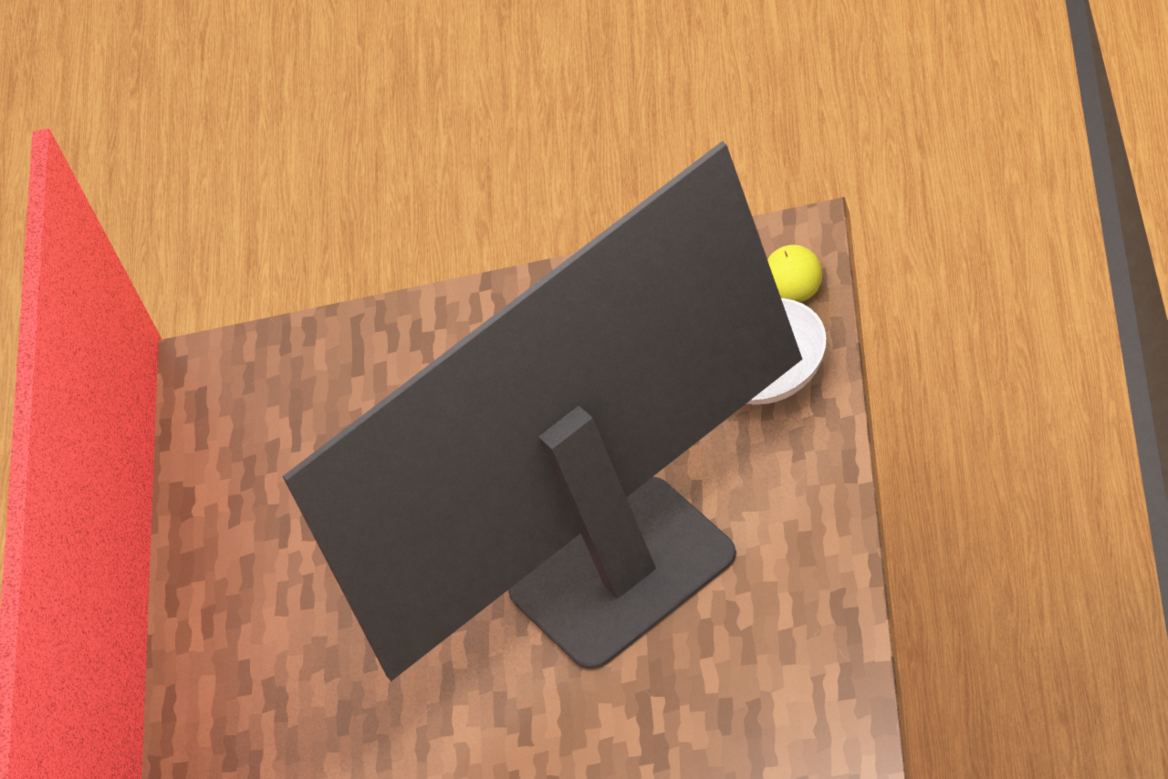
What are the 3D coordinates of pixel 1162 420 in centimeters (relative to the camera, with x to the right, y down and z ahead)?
(60.6, 3.2, 435.3)

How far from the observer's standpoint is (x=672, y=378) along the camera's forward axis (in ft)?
14.582

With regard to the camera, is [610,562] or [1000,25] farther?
[1000,25]

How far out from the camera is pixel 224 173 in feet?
20.740

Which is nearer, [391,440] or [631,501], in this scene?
[391,440]

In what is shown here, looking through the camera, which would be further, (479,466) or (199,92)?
(199,92)

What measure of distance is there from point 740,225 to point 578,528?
380 mm

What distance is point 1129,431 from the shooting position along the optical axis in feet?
18.232

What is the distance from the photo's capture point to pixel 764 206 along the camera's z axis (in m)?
5.986

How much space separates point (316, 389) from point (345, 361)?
0.160 feet

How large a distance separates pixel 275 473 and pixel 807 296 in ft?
2.124

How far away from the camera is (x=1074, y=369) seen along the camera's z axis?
5647 millimetres

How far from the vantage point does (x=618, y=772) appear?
14.479 feet

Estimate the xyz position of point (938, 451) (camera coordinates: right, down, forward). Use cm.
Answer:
(47.9, 8.3, 562.1)

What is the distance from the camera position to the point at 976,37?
608.5cm

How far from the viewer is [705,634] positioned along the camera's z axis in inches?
177.05

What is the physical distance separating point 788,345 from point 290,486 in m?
0.646
